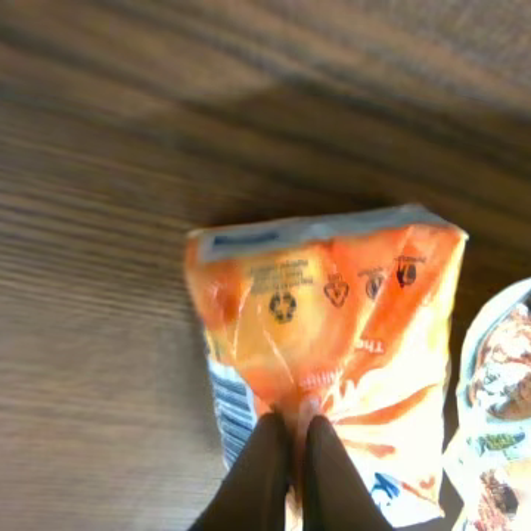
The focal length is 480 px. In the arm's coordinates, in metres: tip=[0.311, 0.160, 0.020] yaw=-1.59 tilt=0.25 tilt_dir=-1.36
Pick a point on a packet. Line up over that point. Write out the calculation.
Packet: pixel (322, 292)
Going straight down, the gripper lands at: (265, 360)
Gap right in the picture ≈ 0.005 m
Gap up in the picture ≈ 0.032 m
Picture right, in the arm's axes = (cos(yaw), sin(yaw)) = (cos(-1.59), sin(-1.59)) = (-0.019, -1.000)
Picture up, in the arm's axes = (-sin(yaw), cos(yaw)) = (1.000, -0.019)
Move = gap right * picture right + gap up * picture up = 0.005 * (-0.019, -1.000) + 0.032 * (1.000, -0.019) = (0.032, -0.006) m
Goal = tip + move = (0.311, 0.160) + (0.032, -0.006) = (0.343, 0.154) m
Length of the move = sqrt(0.032^2 + (-0.006)^2) = 0.033 m
Lined up to begin with (within 0.02 m)? 0.033 >= 0.02, so no
